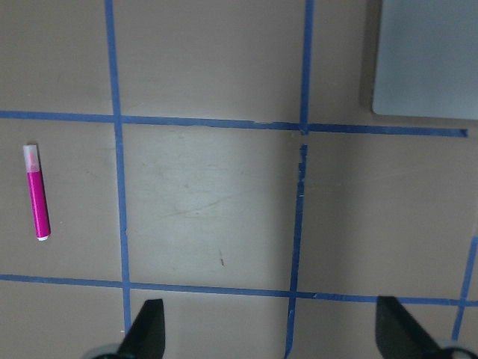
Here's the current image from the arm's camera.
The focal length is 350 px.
move needed by the fingertips to reach the pen at column 36, row 193, gripper frame
Roughly is fine. Answer in a sentence.
Answer: I'd say 280 mm left, 9 mm up and 289 mm forward.
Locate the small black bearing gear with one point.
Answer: I don't see the small black bearing gear anywhere in the frame.
